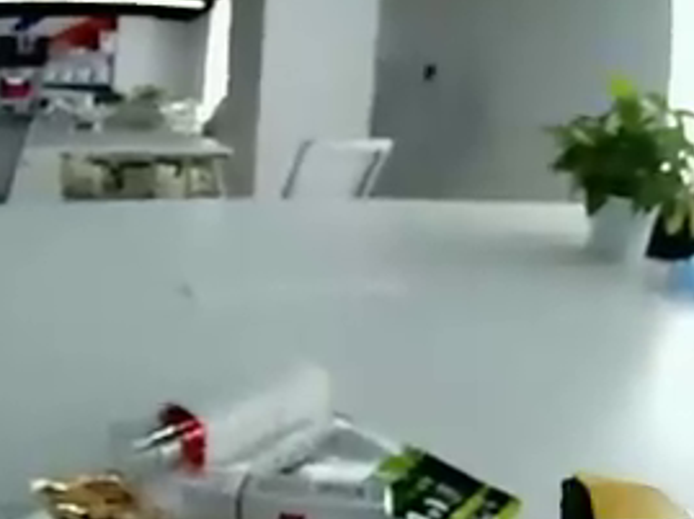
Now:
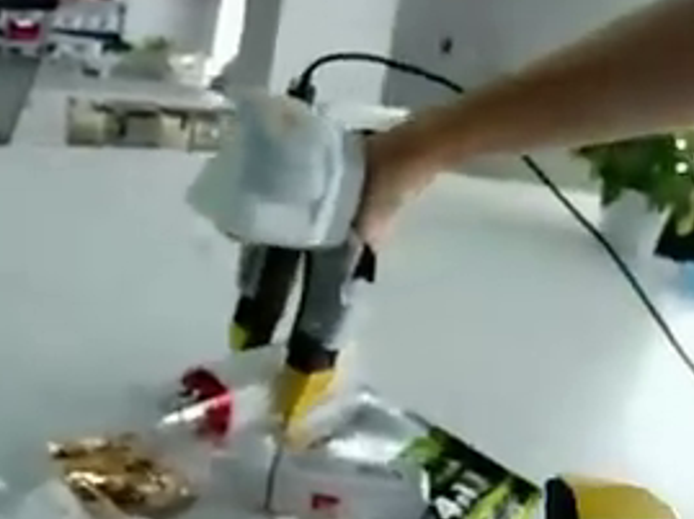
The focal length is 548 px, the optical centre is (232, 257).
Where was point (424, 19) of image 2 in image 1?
[405, 48]
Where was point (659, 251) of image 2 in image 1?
[649, 254]
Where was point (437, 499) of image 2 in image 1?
[406, 514]
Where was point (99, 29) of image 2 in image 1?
[89, 82]
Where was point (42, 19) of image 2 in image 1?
[33, 75]
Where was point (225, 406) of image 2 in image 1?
[199, 438]
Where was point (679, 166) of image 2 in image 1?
[663, 166]
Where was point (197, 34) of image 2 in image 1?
[186, 80]
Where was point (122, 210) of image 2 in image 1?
[110, 261]
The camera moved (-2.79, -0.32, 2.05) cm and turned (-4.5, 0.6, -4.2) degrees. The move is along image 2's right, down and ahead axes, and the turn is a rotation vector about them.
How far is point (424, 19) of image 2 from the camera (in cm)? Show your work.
Same point in image 1: (405, 48)
Lens distortion: too large to triangulate
Depth by eye: about 309.7 cm
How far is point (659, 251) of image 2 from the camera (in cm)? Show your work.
Same point in image 1: (649, 254)
Lens distortion: too large to triangulate
Depth by eye: about 91.0 cm
